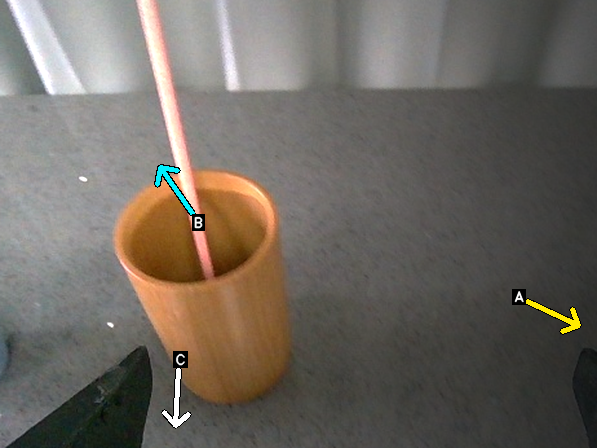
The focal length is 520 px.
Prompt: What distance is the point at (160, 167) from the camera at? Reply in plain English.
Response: The point at (160, 167) appears at a camera distance of 48.5 cm.

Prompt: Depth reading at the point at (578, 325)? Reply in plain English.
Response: In camera coordinates, the point at (578, 325) has a depth of 35.0 cm.

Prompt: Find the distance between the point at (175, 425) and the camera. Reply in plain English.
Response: In this image, the depth of the point at (175, 425) is roughly 32.0 cm.

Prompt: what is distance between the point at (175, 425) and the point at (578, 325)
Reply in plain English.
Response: In the real scene, the point at (175, 425) and the point at (578, 325) are separated by 28.1 cm, point to point.

